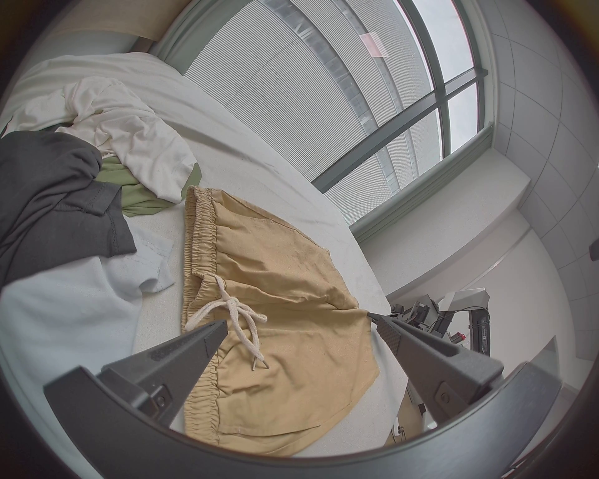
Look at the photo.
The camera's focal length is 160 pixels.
Distance of the spot at (359,123) from the lens? Tell me briefly. -> Roughly 112.8 centimetres from the viewpoint.
Distance of the spot at (299,159) from the lens? Tell me briefly. -> Roughly 125.4 centimetres from the viewpoint.
Distance of the spot at (258,156) from the lens? Tell me briefly. -> Roughly 57.9 centimetres from the viewpoint.
Distance of the spot at (402,347) from the lens? Tell me briefly. -> Roughly 6.3 centimetres from the viewpoint.
Distance of the spot at (334,215) from the lens? Tell me briefly. -> Roughly 120.4 centimetres from the viewpoint.
Distance of the spot at (379,367) from the lens? Tell me briefly. -> Roughly 37.7 centimetres from the viewpoint.
What distance is the spot at (372,240) from the camera at? Tell me briefly. -> Its depth is about 204.5 centimetres.
